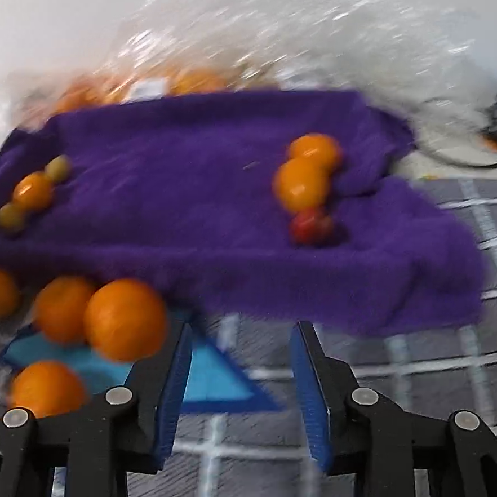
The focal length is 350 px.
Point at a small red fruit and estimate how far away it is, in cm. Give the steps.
Position in the image: (312, 226)
Opposite edges: (290, 226), (333, 226)
Apparent span = 333 − 290 = 43 px
Actual span ≈ 2.5 cm
Depth = focal length × actual span ÷ apparent span = 350 × 2.5 ÷ 43 = 20.3 cm
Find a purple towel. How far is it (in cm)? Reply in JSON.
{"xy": [168, 200], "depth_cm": 24.8}
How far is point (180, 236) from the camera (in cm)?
22.0
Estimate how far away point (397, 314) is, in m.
0.15
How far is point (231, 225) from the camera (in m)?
0.22
